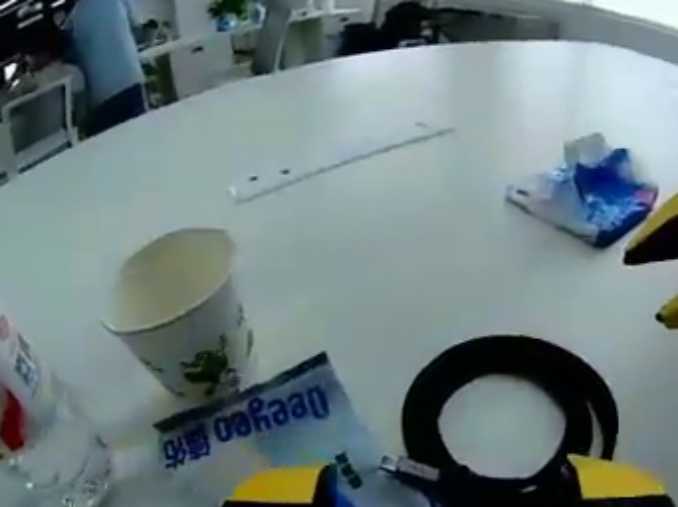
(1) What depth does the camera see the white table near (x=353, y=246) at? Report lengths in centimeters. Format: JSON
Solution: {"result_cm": 32.1}
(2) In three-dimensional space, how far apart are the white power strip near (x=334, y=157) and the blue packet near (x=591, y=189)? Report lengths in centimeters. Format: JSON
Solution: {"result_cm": 27.4}
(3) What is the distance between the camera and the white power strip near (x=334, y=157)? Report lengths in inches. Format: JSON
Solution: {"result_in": 18.3}
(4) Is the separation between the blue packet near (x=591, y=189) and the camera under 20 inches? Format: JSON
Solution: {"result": true}
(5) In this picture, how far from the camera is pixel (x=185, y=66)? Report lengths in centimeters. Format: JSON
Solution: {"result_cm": 267.2}
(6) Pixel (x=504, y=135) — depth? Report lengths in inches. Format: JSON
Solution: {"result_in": 19.1}
